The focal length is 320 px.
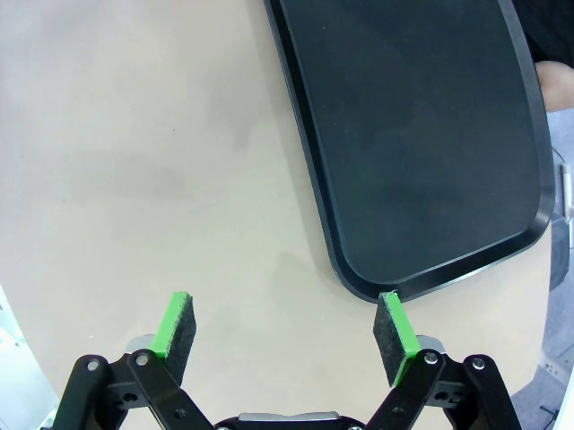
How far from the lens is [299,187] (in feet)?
0.822

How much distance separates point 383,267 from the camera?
0.267 metres

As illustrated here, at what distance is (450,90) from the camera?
0.246m

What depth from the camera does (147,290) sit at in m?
0.252

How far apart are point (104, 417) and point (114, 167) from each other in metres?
0.205

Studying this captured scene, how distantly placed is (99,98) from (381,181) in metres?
0.242

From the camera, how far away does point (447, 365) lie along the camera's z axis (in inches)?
3.48

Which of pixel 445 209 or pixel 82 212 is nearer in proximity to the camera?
pixel 82 212

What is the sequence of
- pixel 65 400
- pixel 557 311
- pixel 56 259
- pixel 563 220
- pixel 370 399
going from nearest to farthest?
1. pixel 65 400
2. pixel 56 259
3. pixel 370 399
4. pixel 563 220
5. pixel 557 311

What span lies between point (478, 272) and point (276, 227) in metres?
0.195

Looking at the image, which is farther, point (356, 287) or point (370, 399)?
point (370, 399)

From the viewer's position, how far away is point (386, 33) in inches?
9.10

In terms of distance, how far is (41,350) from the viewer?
25.0 cm

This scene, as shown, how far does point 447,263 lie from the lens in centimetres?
27.4

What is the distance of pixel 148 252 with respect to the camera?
0.808 feet

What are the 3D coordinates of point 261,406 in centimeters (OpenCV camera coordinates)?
(-2.6, 18.2, 28.5)

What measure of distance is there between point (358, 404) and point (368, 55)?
1.090 ft

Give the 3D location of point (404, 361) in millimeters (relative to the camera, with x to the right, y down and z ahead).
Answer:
(38, 46, 95)

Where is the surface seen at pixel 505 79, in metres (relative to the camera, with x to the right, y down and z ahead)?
(0.217, -0.143, 0.249)

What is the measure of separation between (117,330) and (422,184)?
0.983 feet

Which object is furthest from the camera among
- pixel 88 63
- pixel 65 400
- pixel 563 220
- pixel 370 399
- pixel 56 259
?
pixel 563 220

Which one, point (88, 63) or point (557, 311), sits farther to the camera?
point (557, 311)

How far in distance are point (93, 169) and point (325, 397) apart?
299 millimetres
